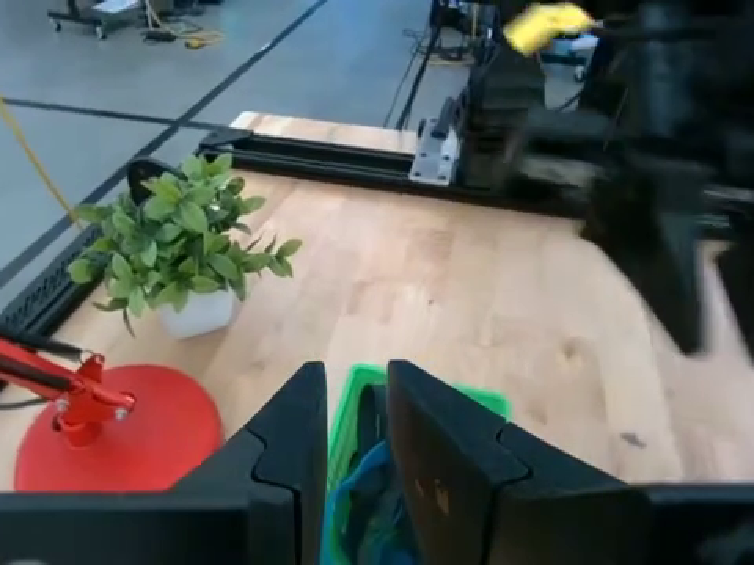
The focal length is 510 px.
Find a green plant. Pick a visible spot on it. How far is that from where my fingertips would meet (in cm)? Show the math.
Where the fingertips would meet: pixel (353, 377), depth ≈ 11.0 cm
Green plant: pixel (164, 256), depth ≈ 38.3 cm
Ahead = object depth − fingertip depth = 38.3 − 11.0 = 27.3 cm
Right of the fingertips ≈ -11.7 cm
Down from the fingertips ≈ -4.3 cm
Distance = √(ahead² + right² + down²) = √(27.3² + (-11.7)² + (-4.3)²) = 30.0 cm
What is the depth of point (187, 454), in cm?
35.4
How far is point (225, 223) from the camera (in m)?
0.432
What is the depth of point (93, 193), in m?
2.283
